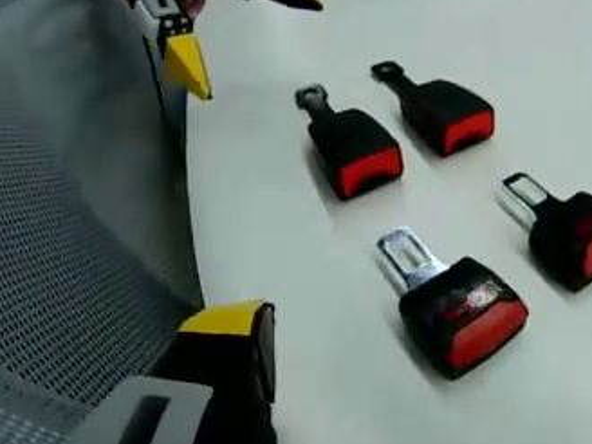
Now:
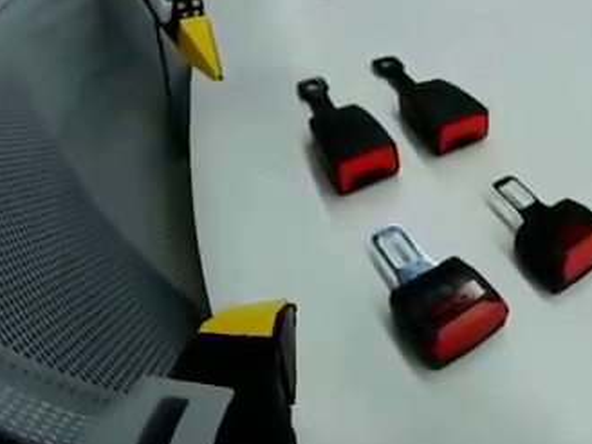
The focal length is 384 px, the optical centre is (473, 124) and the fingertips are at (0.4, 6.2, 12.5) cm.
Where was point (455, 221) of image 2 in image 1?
[465, 221]
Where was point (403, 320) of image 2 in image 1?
[415, 327]
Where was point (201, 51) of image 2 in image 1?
[189, 69]
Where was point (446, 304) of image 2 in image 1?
[460, 308]
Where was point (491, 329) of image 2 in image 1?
[511, 332]
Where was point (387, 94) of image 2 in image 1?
[388, 98]
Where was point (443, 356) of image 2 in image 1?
[460, 364]
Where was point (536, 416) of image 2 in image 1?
[562, 420]
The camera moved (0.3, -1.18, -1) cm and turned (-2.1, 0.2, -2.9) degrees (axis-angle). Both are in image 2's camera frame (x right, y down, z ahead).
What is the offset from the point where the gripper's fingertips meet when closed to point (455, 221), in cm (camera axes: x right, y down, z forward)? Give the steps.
In image 1: (465, 221)
Lens distortion: small
With the camera's turn undone = (465, 221) rotated by (2.1, -0.2, 2.9) degrees = (459, 206)
Disparity in y = 206 - 221 = -15 px
Pixels from centre = 206 - 124 = 82 px
Depth = (focal length * move down - pixels from centre * move ahead) / disparity = (384 * (-1.18) - 82 * (-1)) / (-15) = (-453.12 - (-82)) / (-15) = -371.12 / (-15) = 24.7 cm
Right of the camera ~ -1.2 cm
Down from the camera ~ 6.4 cm
From the fingertips = (right, down, depth) - fingertips = (-1.2, 6.4, 24.7) - (0.4, 6.2, 12.5) = (-1.6, 0.2, 12.2) cm
Between the fingers? no
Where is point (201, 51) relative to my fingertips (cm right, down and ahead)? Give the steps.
In image 1: (189, 69)
Lens distortion: too large to triangulate
Depth by eye ~ 21.8 cm
Right of the camera ~ -19.3 cm
Down from the camera ~ -5.2 cm
From the fingertips = (right, down, depth) - fingertips = (-19.3, -5.2, 21.8) - (0.4, 6.2, 12.5) = (-19.7, -11.4, 9.3) cm
Between the fingers? no
